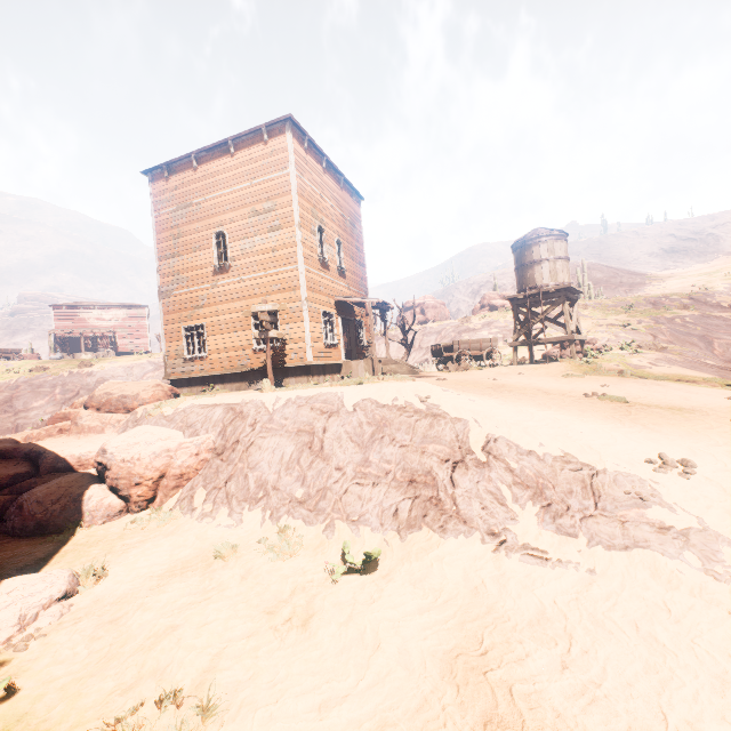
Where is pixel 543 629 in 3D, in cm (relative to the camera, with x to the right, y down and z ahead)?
(180, 268, 371)

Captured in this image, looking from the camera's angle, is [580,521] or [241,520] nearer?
[580,521]

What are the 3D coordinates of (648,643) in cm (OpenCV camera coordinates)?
(265, 261, 343)

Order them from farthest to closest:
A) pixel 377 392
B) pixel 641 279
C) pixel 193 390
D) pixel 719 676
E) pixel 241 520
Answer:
pixel 641 279 → pixel 193 390 → pixel 377 392 → pixel 241 520 → pixel 719 676

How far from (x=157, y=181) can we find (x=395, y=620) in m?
21.0

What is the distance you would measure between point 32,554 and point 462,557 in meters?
7.66

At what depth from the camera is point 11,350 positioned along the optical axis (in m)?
40.8

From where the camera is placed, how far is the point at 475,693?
305 centimetres

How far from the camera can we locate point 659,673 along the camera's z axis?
10.1ft

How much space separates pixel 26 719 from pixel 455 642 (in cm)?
391

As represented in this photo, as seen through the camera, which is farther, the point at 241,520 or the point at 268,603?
the point at 241,520

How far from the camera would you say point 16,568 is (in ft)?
20.2

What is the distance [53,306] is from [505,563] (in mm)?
57742

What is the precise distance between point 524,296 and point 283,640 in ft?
58.3

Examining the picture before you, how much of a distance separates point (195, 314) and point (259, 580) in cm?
1469

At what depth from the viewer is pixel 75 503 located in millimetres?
7953

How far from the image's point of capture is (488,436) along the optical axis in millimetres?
6625

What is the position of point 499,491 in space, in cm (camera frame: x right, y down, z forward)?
(212, 199, 576)

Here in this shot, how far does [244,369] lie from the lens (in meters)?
16.1

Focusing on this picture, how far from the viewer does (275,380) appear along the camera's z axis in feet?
51.9

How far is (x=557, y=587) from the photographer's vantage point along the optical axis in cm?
427

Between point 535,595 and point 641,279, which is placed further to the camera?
point 641,279

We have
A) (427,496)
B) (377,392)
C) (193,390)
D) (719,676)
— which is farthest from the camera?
(193,390)
